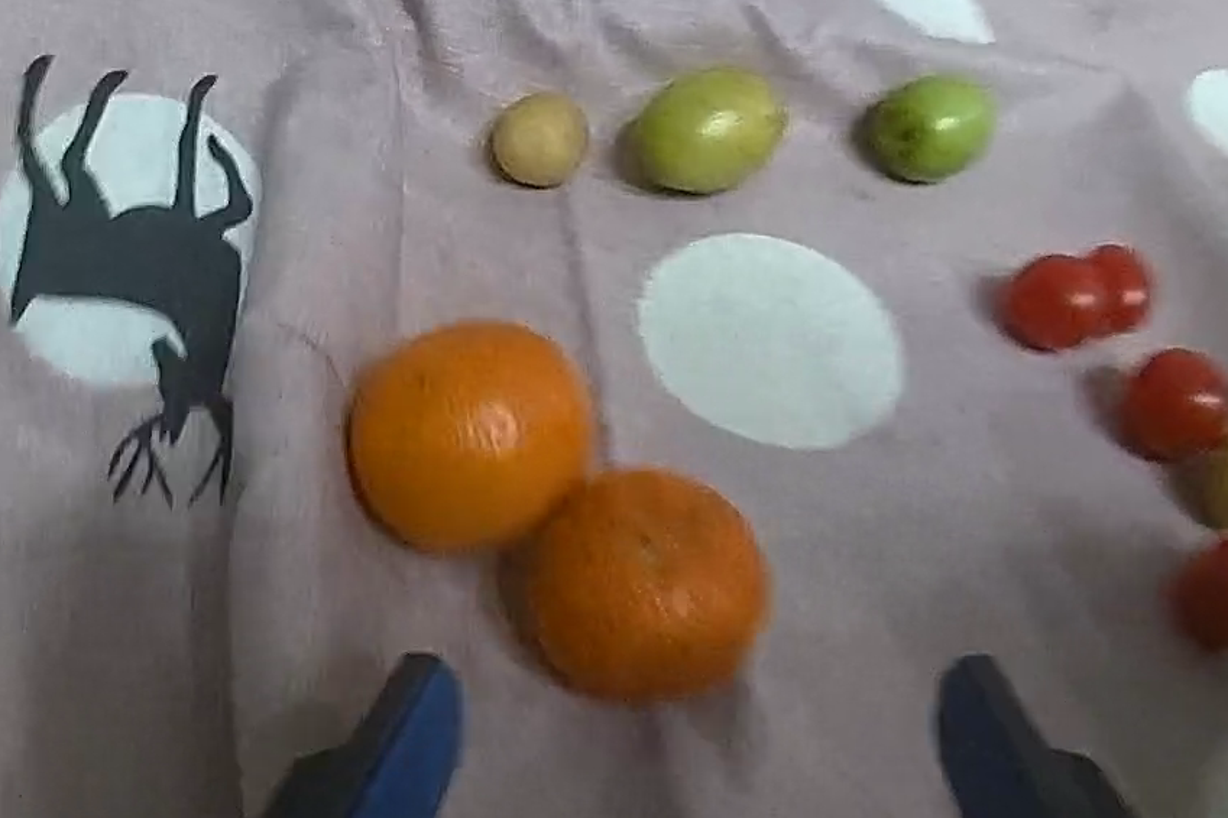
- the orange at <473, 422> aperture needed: 44 mm
